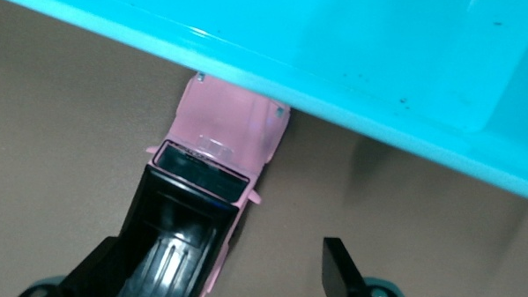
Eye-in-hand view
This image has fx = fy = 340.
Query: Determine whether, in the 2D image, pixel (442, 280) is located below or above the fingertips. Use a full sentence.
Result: In the 2D image, pixel (442, 280) is below the fingertips.
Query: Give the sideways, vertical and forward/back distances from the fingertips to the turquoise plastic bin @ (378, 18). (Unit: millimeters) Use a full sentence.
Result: The arm brings its fingertips to the turquoise plastic bin by translating the gripper 78 millimetres to the right, 109 millimetres up and 23 millimetres forward.
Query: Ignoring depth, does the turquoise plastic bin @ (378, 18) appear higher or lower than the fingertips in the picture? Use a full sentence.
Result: In the picture, the turquoise plastic bin @ (378, 18) appears higher than the fingertips.
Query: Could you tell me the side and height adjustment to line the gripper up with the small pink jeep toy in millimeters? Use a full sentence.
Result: The planar move that aligns the end effector with the small pink jeep toy is 1 millimetre to the left and 50 millimetres up.
